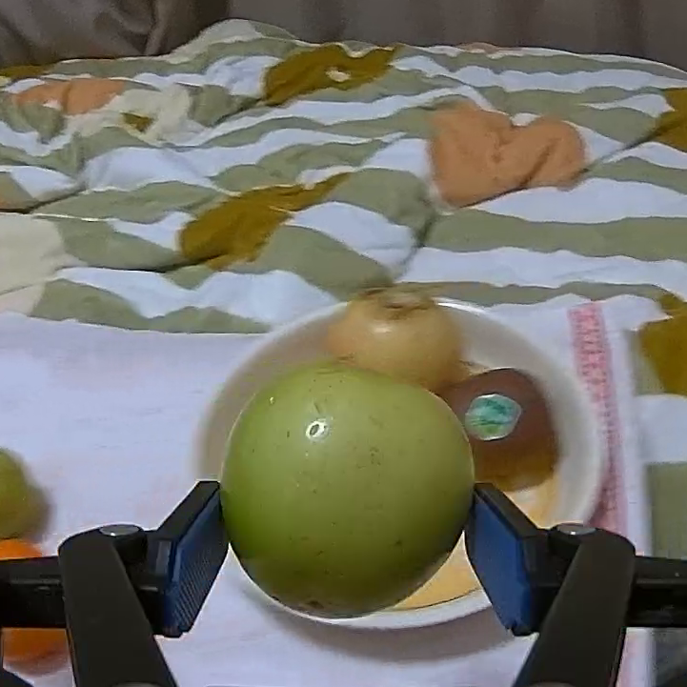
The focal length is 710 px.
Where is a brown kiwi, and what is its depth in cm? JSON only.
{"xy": [509, 424], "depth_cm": 31.4}
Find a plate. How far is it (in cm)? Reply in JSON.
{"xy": [580, 410], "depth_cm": 32.9}
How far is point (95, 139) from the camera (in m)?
1.004
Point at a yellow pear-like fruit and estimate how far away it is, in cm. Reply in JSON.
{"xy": [396, 338], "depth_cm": 34.1}
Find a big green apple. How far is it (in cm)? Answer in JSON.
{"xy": [347, 486], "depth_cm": 12.0}
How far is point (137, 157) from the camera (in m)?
0.968
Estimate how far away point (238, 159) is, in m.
0.977
